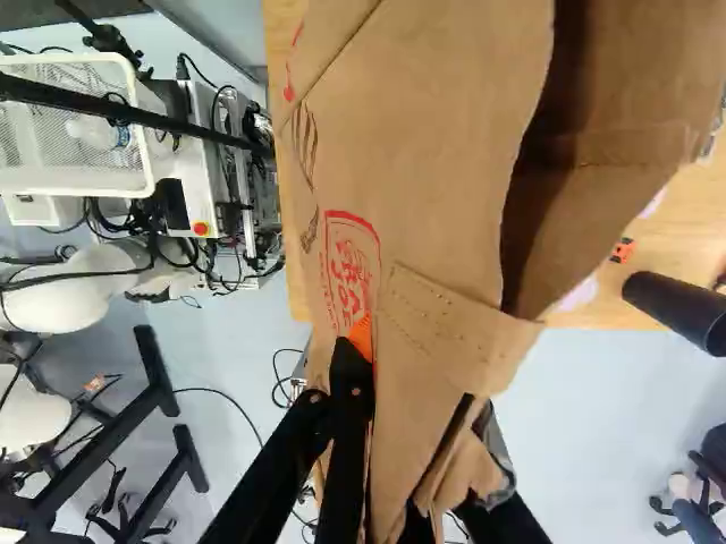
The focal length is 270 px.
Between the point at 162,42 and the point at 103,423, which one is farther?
the point at 103,423

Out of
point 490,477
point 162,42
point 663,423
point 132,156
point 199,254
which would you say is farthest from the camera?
point 663,423

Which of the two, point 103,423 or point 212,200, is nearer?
point 212,200

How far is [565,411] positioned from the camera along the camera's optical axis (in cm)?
155.4

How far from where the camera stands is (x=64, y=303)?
0.44m

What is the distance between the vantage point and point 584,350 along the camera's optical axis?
4.618 ft

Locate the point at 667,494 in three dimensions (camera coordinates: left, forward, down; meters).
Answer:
(-2.023, 1.765, 1.453)

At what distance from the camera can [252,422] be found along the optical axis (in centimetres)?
160.4

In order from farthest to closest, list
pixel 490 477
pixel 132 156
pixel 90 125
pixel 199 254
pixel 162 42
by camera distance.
1. pixel 162 42
2. pixel 199 254
3. pixel 132 156
4. pixel 90 125
5. pixel 490 477

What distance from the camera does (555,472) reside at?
5.658 ft

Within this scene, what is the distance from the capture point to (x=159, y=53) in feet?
3.36

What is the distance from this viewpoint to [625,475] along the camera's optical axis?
1728 mm

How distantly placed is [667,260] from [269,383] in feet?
5.34

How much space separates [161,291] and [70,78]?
0.47 m

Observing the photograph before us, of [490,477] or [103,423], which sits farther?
[103,423]

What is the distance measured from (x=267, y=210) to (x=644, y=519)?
10.604 ft

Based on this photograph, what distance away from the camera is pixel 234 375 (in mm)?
1491

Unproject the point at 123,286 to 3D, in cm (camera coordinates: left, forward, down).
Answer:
(54.6, 58.9, 0.6)

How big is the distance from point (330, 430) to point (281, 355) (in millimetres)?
1428

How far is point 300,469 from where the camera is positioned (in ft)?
0.35

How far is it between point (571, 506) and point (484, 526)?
2643mm

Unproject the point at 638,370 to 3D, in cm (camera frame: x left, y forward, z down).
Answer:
(-143.4, 144.5, 46.9)

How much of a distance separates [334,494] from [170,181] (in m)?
0.80
